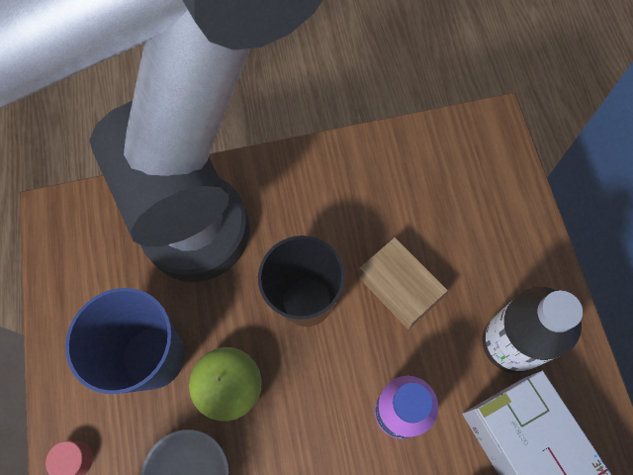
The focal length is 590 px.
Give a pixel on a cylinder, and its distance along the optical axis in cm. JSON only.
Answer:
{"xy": [69, 458], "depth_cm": 54.5}

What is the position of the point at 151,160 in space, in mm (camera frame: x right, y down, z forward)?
(-124, -58, 447)

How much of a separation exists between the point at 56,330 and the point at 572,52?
4.503ft

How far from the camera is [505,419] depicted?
50.0 centimetres

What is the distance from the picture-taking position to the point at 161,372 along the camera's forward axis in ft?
1.684

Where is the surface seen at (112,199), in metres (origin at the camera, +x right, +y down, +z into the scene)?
(-0.227, -0.042, 0.662)

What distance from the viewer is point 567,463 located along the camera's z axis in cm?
48.6

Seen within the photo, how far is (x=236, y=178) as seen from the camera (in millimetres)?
664

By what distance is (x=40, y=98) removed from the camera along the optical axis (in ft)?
4.932

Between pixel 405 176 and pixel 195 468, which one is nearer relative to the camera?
pixel 195 468

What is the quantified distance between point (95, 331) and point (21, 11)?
0.295 metres

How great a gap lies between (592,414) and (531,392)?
0.340 ft

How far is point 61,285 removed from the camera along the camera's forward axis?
2.067 feet

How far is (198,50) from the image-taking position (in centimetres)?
36.3

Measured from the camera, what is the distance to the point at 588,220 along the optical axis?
0.881 m

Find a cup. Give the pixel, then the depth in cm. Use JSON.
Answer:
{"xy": [124, 343], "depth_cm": 59.4}

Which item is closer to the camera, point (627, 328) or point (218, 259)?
point (218, 259)

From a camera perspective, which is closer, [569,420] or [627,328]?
[569,420]

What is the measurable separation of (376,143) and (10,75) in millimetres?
397

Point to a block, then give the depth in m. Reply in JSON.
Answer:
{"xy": [402, 283], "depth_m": 0.580}
